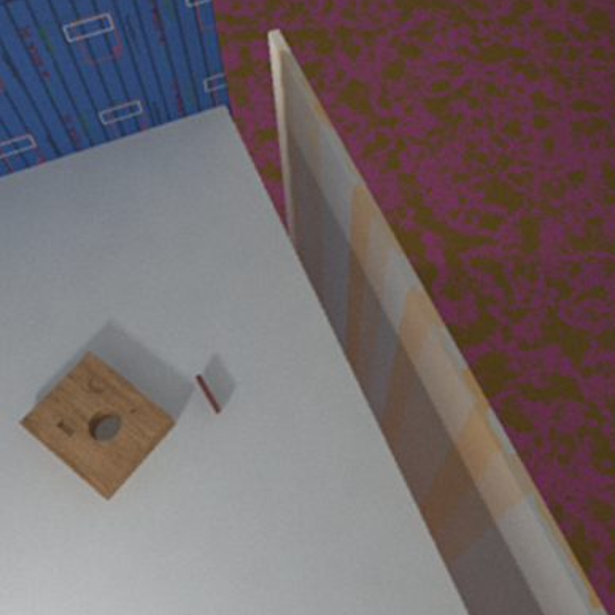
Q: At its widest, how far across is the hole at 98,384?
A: around 3.1 centimetres
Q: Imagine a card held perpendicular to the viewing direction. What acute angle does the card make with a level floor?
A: around 26°
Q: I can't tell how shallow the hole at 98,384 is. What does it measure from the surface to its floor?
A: around 0.6 centimetres
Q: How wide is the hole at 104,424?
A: around 5.0 centimetres
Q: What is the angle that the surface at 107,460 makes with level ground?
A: around 0°
